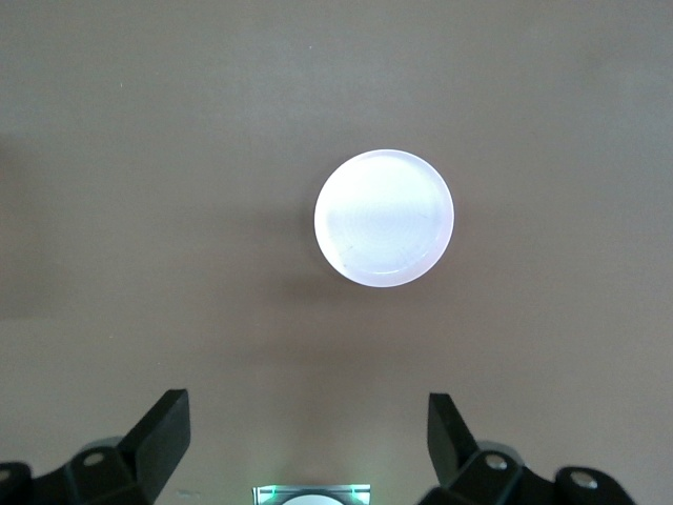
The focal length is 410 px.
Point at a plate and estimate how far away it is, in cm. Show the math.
Position in the image: (384, 205)
Edge pixels: (314, 218), (453, 218)
Size in the image = 453 − 314 = 139 px
Physical size ≈ 18.5 cm
Distance = focal length × physical size ÷ size in the image = 410 × 18.5 ÷ 139 = 54.6 cm
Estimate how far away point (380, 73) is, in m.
0.509
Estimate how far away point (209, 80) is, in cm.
50.8
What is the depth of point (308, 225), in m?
0.557
